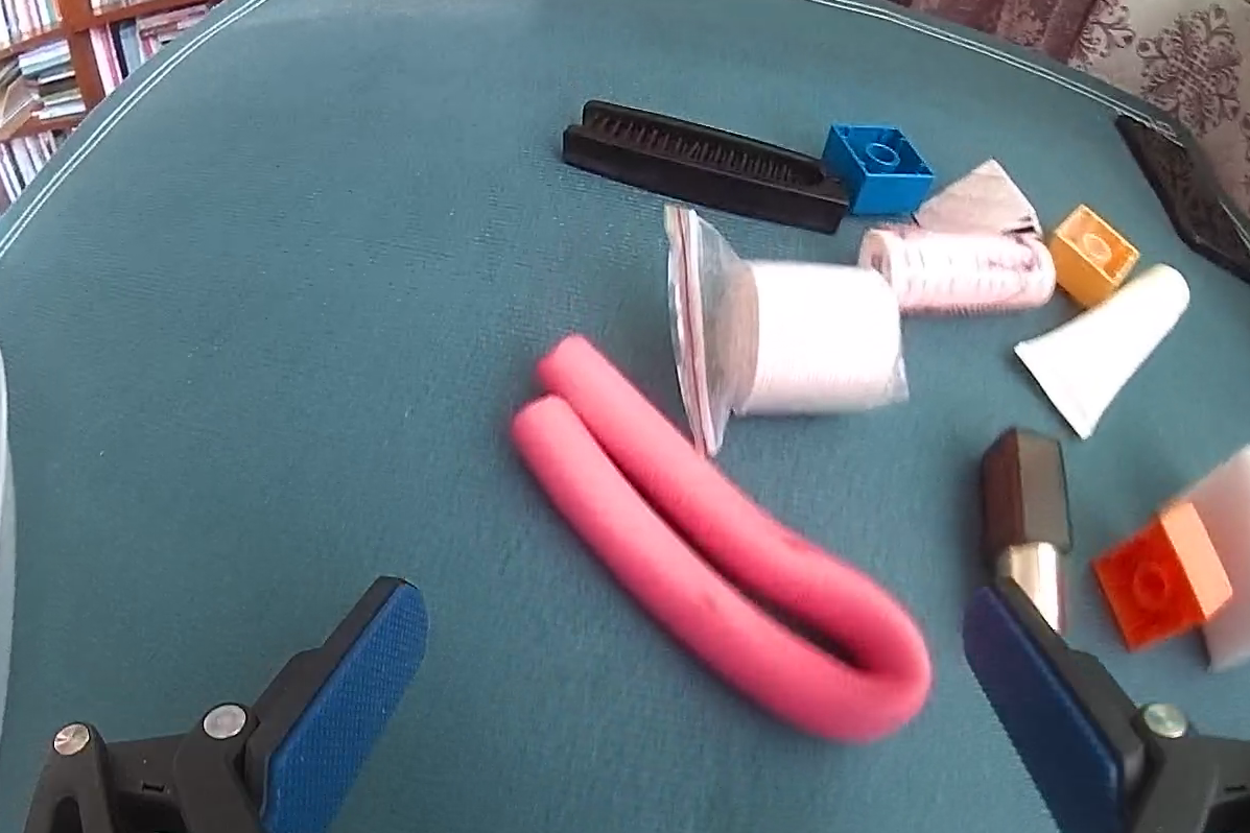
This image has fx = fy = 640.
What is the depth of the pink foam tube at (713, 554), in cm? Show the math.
True size ≈ 3.4 cm
Edges: (657, 622), (756, 504)
Size in the image = √((756 − 657)² + (622 − 504)²) = 154 px
Distance = focal length × true size / size in the image = 640 × 3.4 / 154 = 14.1 cm
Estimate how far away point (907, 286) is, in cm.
18.6
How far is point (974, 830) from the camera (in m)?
0.114
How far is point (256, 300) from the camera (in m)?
0.165
